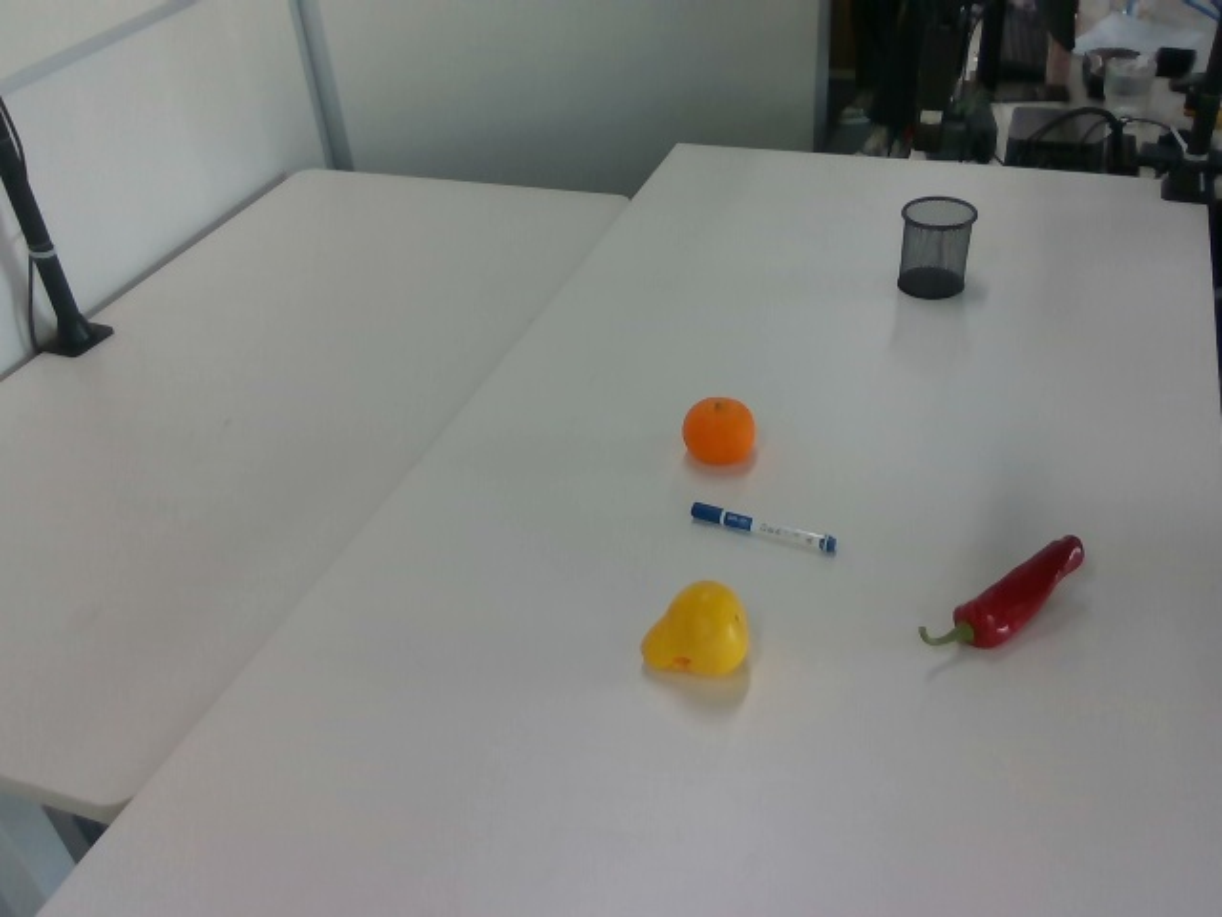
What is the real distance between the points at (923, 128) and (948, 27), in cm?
7.9
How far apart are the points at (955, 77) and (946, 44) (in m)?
0.042
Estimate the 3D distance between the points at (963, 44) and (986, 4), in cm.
3.5
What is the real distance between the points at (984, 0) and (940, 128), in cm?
10.1
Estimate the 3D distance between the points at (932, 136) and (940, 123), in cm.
1.2
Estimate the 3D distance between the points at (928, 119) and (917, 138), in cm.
1.9
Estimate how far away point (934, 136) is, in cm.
95.9
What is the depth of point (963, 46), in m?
0.944
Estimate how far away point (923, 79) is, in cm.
92.3
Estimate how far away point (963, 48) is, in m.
0.944
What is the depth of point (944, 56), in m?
0.912
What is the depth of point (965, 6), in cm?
91.9
